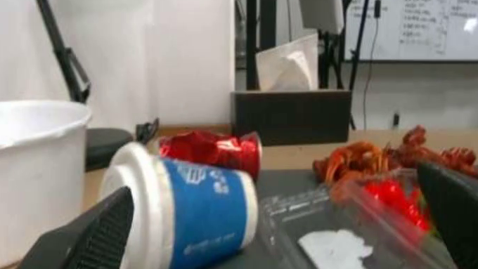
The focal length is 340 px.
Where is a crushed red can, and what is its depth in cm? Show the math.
Location: (206, 147)
Edge pixels: (175, 135), (261, 158)
Span in pixels = √((261 - 175)² + (158 - 135)²) = 89 px
Real span ≈ 11.5 cm
Depth = focal length × real span / span in pixels = 340 × 11.5 / 89 = 43.9 cm
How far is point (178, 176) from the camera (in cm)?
26.4
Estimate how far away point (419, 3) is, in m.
2.430
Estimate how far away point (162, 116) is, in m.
0.707
